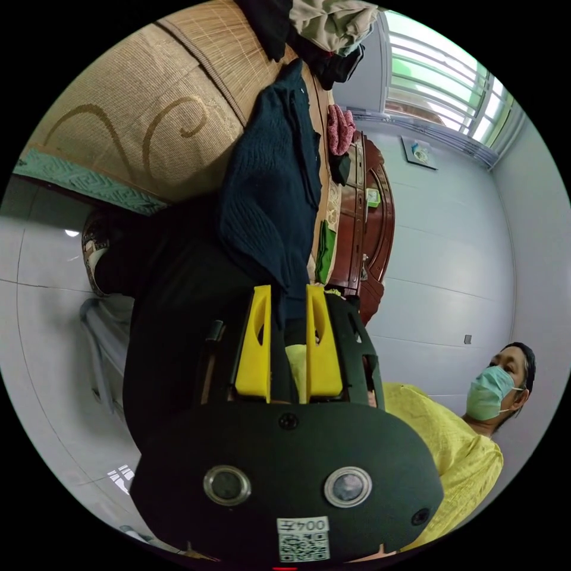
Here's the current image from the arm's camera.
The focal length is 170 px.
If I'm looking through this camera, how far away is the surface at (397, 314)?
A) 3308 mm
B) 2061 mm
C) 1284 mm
C)
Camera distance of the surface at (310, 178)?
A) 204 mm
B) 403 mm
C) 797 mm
B)
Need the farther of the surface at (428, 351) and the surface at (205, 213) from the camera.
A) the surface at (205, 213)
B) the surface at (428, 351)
B)
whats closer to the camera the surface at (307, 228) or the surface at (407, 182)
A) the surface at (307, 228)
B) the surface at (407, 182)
A)
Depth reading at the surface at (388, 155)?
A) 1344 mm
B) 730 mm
A)
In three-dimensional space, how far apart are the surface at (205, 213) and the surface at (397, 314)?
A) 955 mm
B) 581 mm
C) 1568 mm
C)
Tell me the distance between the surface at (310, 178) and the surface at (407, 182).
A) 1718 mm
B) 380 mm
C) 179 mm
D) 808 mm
A)
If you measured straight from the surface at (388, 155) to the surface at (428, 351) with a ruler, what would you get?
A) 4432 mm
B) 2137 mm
B)
